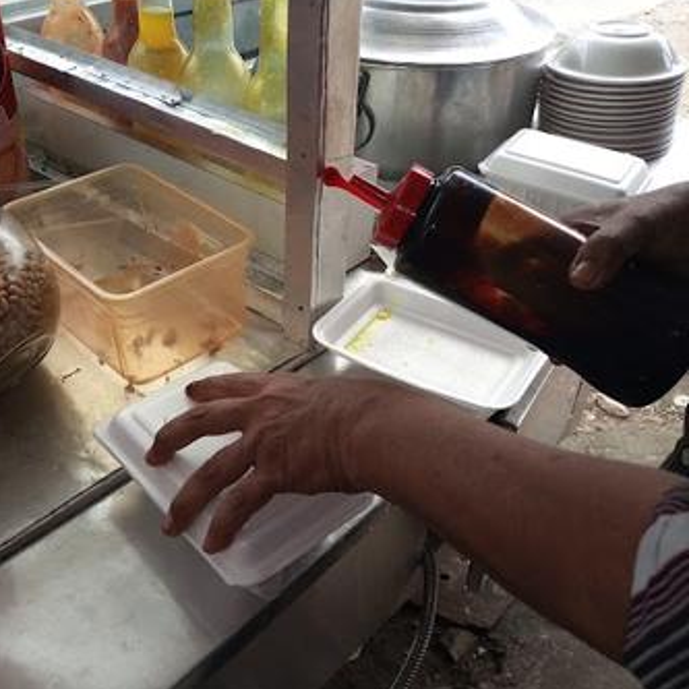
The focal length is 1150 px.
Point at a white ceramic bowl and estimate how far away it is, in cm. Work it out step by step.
Location: (619, 54)
Opposite edges: (557, 54), (683, 63)
Size in pixels = sqrt((683 - 557)^2 + (63 - 54)^2) = 126 px
Physical size: about 15.7 cm
Depth = focal length * physical size / size in pixels = 1150 * 15.7 / 126 = 143.3 cm
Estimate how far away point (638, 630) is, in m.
0.775
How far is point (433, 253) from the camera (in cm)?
99.9
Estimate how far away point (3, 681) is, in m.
0.914
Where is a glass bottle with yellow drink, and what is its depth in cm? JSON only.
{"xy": [272, 38], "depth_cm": 124.6}
